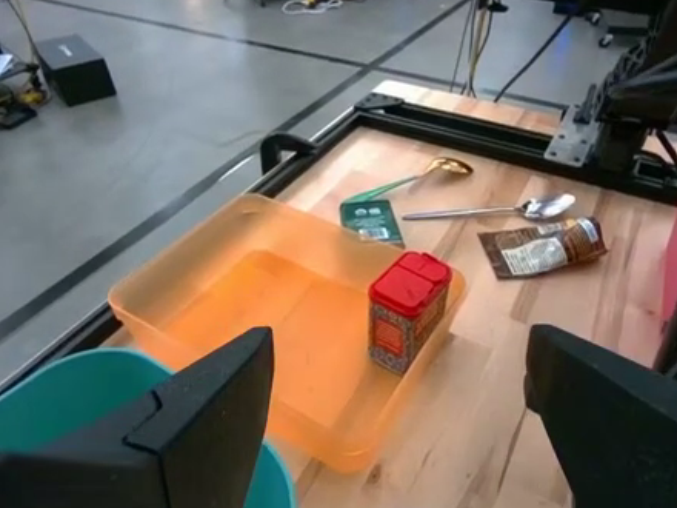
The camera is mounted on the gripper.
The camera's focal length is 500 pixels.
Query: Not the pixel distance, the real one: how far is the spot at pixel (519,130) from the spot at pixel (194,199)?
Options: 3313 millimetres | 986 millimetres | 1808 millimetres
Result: 1808 millimetres
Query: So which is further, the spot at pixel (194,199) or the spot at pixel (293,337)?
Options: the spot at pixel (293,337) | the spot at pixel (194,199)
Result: the spot at pixel (194,199)
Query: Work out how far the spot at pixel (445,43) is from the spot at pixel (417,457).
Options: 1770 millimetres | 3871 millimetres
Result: 3871 millimetres
